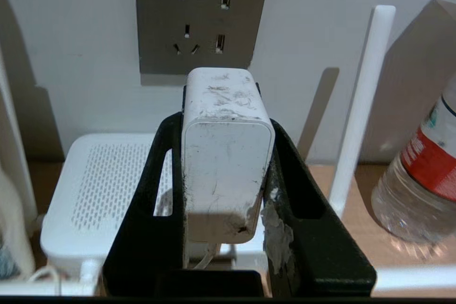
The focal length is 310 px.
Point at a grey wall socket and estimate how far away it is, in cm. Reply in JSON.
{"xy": [202, 20], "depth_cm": 21.1}
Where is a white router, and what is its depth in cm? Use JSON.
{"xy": [102, 186], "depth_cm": 24.3}
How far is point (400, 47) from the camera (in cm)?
23.8
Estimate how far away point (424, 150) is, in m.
0.207
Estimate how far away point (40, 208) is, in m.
0.256
